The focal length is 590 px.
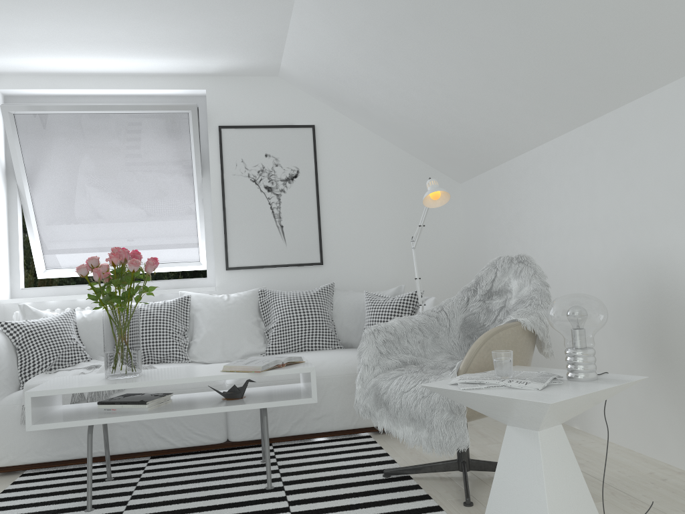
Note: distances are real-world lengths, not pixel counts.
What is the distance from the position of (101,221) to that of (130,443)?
6.57ft

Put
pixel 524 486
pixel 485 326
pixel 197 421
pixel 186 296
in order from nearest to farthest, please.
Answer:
pixel 524 486
pixel 485 326
pixel 197 421
pixel 186 296

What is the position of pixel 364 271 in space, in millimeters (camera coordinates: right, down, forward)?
(172, 110, 4542)

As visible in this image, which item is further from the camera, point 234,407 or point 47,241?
point 47,241

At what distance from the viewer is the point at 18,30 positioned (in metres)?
3.49

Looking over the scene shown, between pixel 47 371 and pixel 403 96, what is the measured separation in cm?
270

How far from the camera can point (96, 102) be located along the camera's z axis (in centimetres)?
439

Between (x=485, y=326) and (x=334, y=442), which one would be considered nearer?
(x=485, y=326)

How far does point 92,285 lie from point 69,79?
217cm

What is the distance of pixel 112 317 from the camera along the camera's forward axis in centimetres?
267

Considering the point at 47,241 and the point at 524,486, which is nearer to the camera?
the point at 524,486

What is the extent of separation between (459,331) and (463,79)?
1.38 m

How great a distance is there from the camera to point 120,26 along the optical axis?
3524mm

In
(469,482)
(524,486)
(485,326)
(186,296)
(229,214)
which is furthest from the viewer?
(229,214)

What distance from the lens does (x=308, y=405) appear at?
10.9 feet

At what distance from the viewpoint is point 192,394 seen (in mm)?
2943

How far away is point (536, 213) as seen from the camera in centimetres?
359

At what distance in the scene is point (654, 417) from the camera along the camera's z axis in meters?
2.67

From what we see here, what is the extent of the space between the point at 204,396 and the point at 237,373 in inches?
14.9

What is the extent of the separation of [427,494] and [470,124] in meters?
2.25

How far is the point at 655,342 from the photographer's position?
2.64 metres

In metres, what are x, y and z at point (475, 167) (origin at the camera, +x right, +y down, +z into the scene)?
(0.96, -0.65, 4.28)

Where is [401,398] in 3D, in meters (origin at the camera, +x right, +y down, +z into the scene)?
(0.24, 0.57, 2.40)
